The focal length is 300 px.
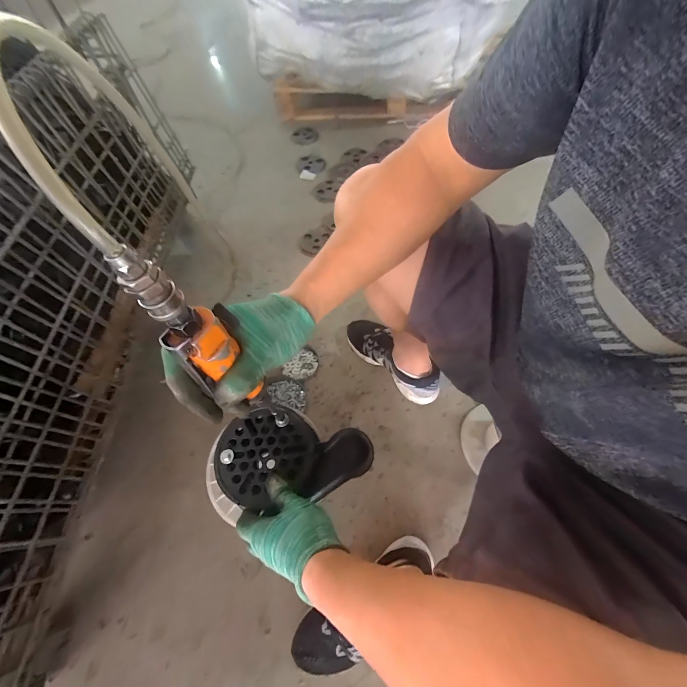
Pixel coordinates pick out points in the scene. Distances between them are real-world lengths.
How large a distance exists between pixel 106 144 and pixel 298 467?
30.56 inches

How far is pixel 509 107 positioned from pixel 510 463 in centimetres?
38.0

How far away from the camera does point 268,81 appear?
4.272ft

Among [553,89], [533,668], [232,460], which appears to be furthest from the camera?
[232,460]

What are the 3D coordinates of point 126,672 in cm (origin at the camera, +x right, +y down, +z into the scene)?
(-39.0, 59.2, 53.8)

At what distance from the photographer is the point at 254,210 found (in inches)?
44.72

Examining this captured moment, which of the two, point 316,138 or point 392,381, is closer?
point 392,381

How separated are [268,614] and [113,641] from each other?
29.1cm

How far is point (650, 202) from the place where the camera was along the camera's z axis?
0.169m

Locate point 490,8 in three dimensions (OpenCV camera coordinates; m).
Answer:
(0.498, -1.139, 1.017)

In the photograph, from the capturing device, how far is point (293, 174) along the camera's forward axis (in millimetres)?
1194

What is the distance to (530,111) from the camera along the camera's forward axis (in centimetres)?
23.2

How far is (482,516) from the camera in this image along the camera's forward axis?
36.0 centimetres

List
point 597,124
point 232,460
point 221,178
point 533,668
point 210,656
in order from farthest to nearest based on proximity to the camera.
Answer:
1. point 221,178
2. point 210,656
3. point 232,460
4. point 597,124
5. point 533,668

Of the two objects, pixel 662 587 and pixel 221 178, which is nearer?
pixel 662 587

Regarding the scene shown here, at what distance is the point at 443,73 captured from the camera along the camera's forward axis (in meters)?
1.115

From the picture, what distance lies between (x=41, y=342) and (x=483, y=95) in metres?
0.688

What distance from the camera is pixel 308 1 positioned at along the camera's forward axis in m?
0.967

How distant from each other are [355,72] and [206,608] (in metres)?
1.655

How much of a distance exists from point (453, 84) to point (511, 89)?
1.275 metres

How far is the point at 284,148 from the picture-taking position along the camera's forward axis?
1280 mm

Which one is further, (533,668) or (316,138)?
(316,138)

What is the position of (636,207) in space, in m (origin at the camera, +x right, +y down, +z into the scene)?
(0.171, -0.079, 0.175)
